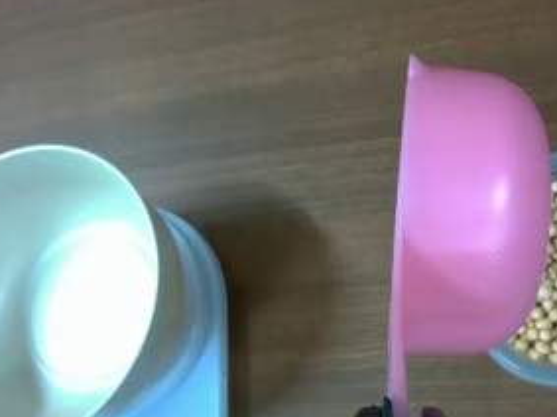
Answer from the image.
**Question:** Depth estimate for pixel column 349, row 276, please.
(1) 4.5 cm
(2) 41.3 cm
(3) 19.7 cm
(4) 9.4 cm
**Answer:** 2

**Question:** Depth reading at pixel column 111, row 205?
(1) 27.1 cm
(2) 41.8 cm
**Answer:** 2

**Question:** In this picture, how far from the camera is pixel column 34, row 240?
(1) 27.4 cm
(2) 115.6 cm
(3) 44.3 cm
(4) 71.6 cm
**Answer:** 3

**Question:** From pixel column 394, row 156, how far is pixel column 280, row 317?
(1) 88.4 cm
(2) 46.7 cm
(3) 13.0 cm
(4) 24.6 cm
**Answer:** 3

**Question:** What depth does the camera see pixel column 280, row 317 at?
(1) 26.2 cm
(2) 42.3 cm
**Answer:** 2

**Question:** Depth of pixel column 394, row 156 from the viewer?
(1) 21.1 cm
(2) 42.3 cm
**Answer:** 2

